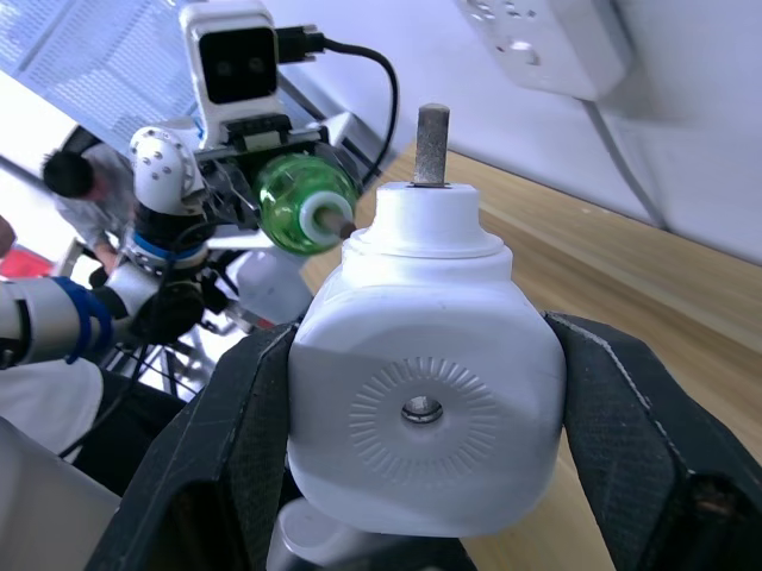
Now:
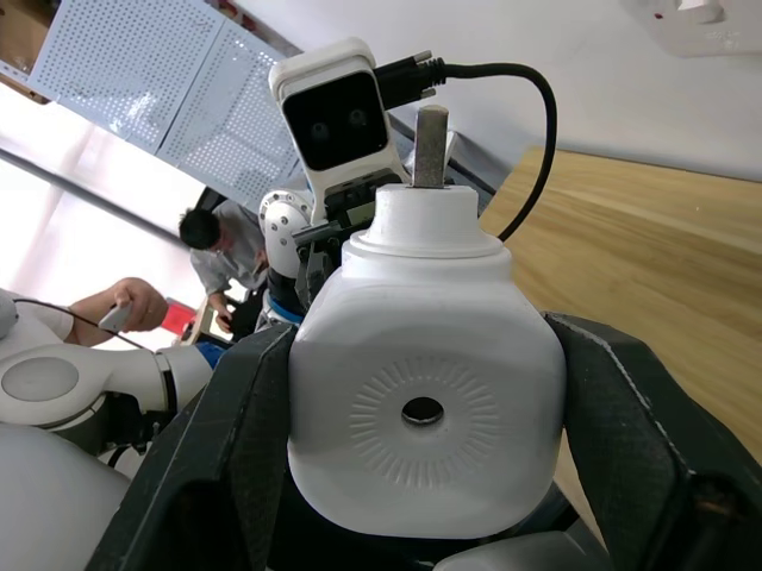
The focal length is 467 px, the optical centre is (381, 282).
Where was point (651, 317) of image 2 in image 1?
hidden
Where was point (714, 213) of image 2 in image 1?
[543, 219]
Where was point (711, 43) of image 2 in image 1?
[533, 79]
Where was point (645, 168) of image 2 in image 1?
[501, 173]
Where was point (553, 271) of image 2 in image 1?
hidden
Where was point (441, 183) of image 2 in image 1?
on the gripper
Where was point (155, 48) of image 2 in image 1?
out of view
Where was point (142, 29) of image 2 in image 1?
out of view
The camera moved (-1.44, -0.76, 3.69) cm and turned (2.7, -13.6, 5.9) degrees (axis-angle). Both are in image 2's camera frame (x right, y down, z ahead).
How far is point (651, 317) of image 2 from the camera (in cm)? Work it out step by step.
In image 1: hidden, so can't triangulate
Estimated depth ≈ 38.1 cm
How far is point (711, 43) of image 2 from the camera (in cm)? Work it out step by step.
In image 1: (533, 79)
Lens distortion: small
With the camera's turn undone = (533, 79) rotated by (-2.7, 13.6, -5.9) degrees = (640, 63)
Disparity in x = 640 - 711 = -71 px
Pixels from centre = 640 - 381 = 259 px
Depth = (focal length × move right - pixels from centre × move ahead) / disparity = (467 × (-1.44) - 259 × 3.69) / (-71) = (-672.48 - 955.71) / (-71) = -1628.19 / (-71) = 22.9 cm
